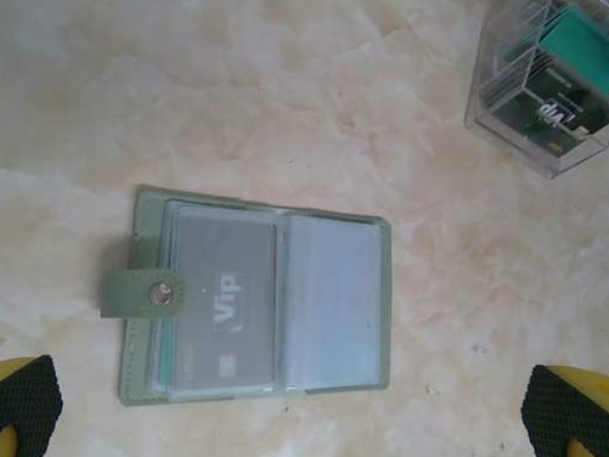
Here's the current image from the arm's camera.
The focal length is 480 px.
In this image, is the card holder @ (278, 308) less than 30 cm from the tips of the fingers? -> yes
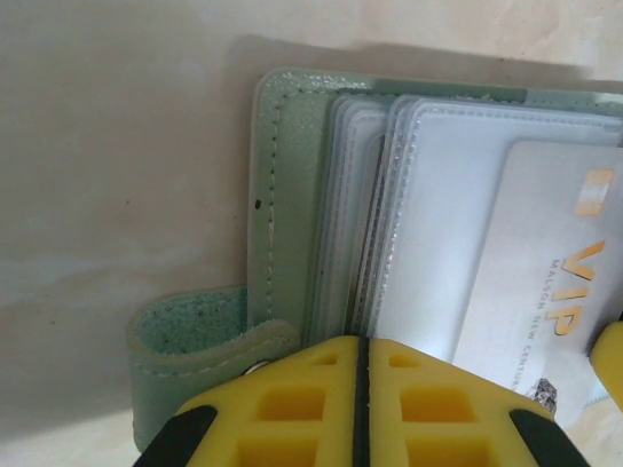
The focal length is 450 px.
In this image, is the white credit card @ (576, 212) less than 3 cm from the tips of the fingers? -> no
